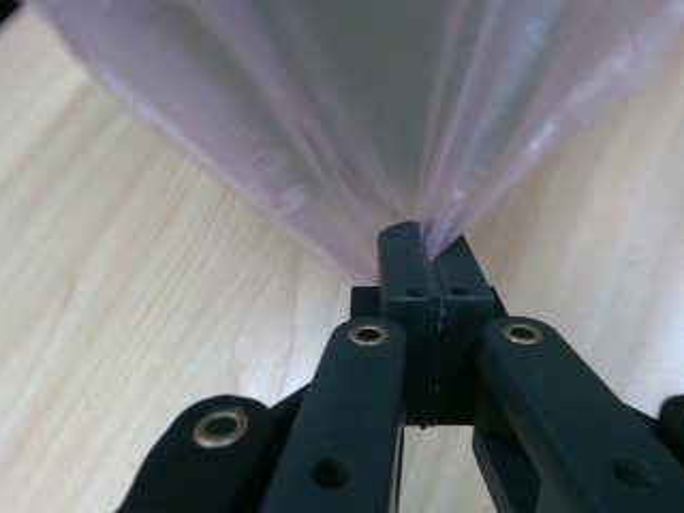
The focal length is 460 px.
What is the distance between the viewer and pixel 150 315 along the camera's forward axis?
0.19m

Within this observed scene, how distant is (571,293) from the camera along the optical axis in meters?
0.14

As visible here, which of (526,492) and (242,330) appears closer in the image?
(526,492)

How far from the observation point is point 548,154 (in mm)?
164

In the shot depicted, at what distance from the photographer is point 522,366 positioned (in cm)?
6.7

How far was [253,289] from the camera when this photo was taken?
0.599 feet

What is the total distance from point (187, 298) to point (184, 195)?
2.12 inches

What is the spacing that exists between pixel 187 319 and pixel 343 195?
0.259 feet

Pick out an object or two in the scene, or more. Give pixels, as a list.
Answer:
- pink bag [355,118]

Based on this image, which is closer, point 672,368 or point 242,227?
point 672,368

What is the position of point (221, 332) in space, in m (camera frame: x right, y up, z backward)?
(-0.045, -0.029, -0.179)

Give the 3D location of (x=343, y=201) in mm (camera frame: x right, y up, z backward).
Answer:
(1, 20, -168)

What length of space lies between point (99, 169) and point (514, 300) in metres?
0.22

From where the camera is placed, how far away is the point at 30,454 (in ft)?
0.60

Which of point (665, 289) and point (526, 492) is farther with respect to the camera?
point (665, 289)

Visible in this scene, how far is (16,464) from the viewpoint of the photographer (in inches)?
7.16

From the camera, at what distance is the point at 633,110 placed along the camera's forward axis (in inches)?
6.38

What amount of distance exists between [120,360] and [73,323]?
0.112ft
